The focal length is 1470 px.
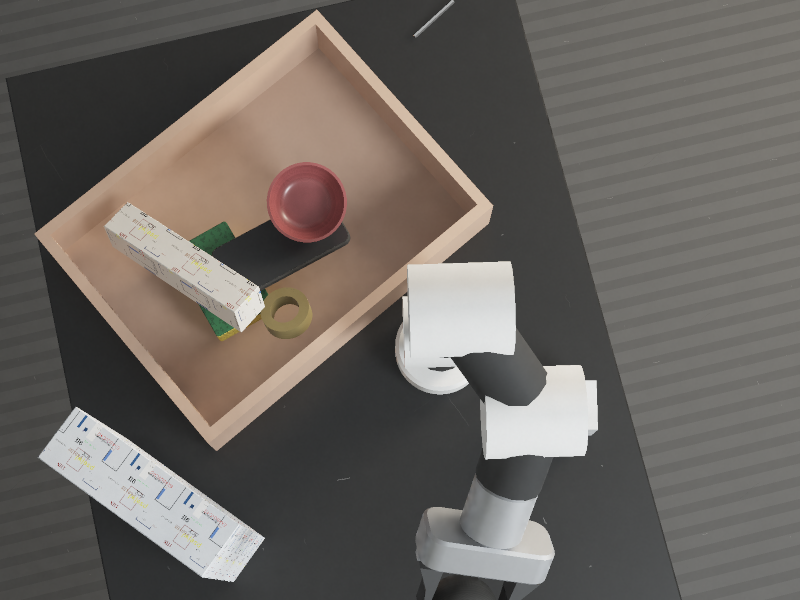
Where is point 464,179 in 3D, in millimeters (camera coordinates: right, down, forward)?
(71, -132, 1605)

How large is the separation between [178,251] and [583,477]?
0.506m

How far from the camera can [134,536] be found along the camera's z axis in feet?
5.244

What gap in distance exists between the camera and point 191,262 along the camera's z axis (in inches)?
61.49

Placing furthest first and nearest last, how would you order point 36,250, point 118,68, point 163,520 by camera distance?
point 36,250, point 118,68, point 163,520

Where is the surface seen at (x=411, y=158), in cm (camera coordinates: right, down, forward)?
(1.3, -16.3, 168.5)

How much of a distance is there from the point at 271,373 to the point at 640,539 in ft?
1.460

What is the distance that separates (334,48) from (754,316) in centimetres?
123.0

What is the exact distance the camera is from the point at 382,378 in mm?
1635

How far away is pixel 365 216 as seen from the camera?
167.0 cm

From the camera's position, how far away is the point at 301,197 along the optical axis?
1612 millimetres

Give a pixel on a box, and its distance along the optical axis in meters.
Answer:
(151,497), 1.339 meters

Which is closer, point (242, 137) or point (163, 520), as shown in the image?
point (163, 520)

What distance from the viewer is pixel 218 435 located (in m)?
1.548

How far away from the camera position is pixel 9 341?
2591 millimetres

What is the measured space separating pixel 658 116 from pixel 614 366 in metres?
1.145

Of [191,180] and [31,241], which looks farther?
[31,241]

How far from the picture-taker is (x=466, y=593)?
50.58 inches
